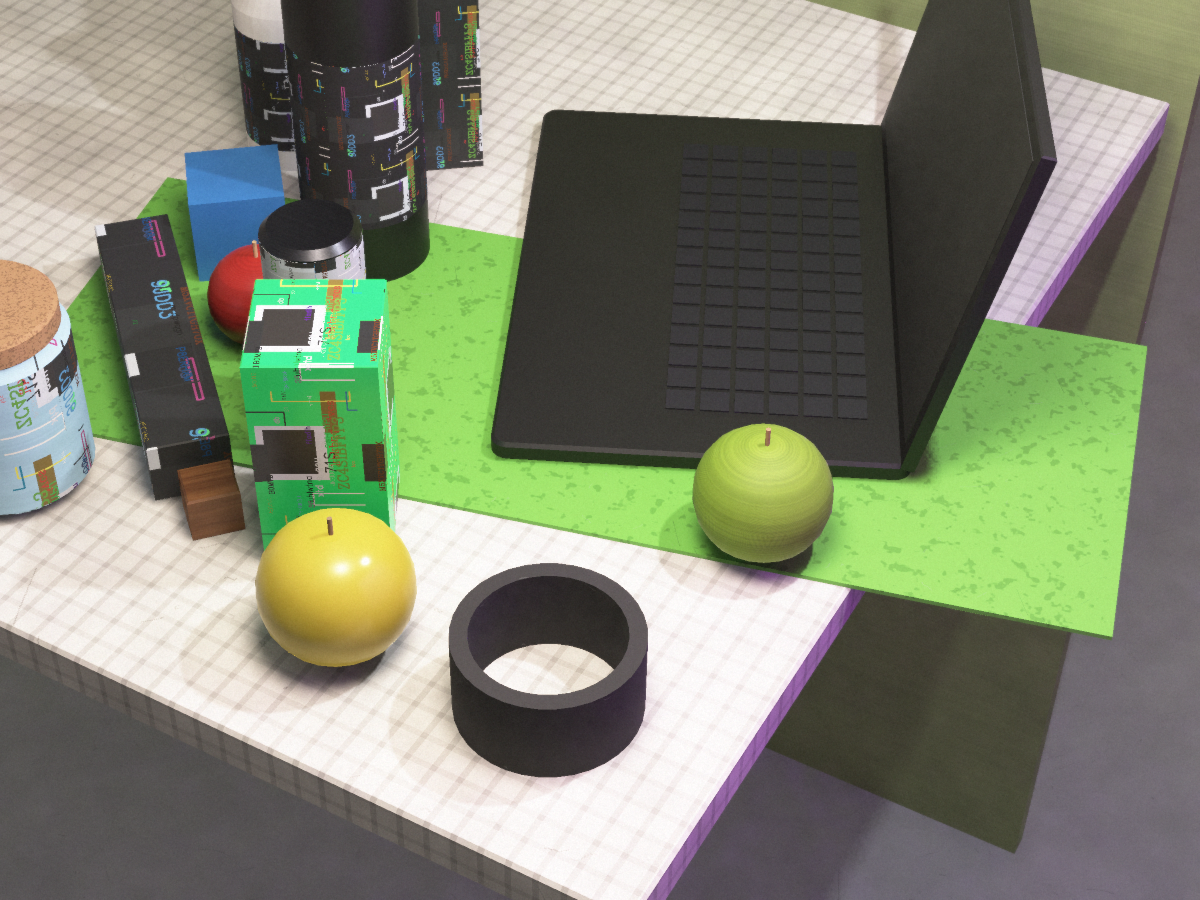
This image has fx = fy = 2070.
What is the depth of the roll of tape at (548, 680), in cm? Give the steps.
Physical size ≈ 10.4 cm
Edge pixels: (548, 563), (548, 776)
Apparent size = 776 − 563 = 213 px
Depth = focal length × physical size ÷ apparent size = 2070 × 10.4 ÷ 213 = 101.1 cm
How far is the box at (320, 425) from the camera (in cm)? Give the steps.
Physical size ≈ 11.4 cm
Edge pixels: (310, 280), (326, 508)
Apparent size = √((326 − 310)² + (508 − 280)²) = 229 px
Depth = focal length × physical size ÷ apparent size = 2070 × 11.4 ÷ 229 = 103.0 cm
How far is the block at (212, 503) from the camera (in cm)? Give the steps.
Physical size ≈ 3.8 cm
Edge pixels: (204, 464), (219, 534)
Apparent size = √((219 − 204)² + (534 − 464)²) = 72 px
Depth = focal length × physical size ÷ apparent size = 2070 × 3.8 ÷ 72 = 109.2 cm
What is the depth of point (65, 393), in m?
1.061
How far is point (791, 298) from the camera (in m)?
1.215
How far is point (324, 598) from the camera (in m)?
0.967
